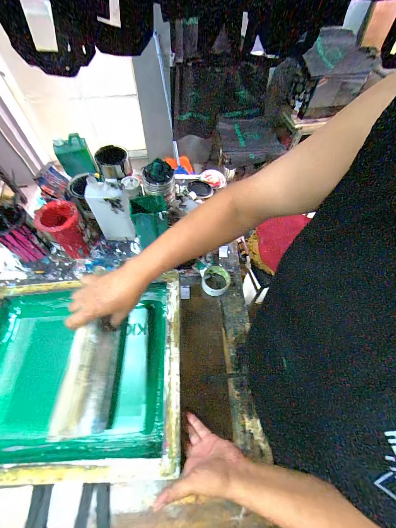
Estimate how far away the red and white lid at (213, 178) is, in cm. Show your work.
Opposite edges: (203, 171), (225, 186)
True size ≈ 11.1 cm
Size in pixels = sqrt((225 - 203)^2 + (186 - 171)^2) = 27 px
Focal length ≈ 220 px
Distance from the camera = focal length * true size / size in pixels = 220 * 11.1 / 27 = 90.4 cm
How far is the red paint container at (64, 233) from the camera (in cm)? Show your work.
Opposite edges: (36, 211), (88, 255)
True size ≈ 20.4 cm
Size in pixels = sqrt((88 - 36)^2 + (255 - 211)^2) = 68 px
Distance from the camera = focal length * true size / size in pixels = 220 * 20.4 / 68 = 66.0 cm
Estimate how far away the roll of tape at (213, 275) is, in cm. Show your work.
Opposite edges: (215, 265), (215, 296)
True size ≈ 9.7 cm
Size in pixels = 296 - 265 = 31 px
Distance from the camera = focal length * true size / size in pixels = 220 * 9.7 / 31 = 68.8 cm
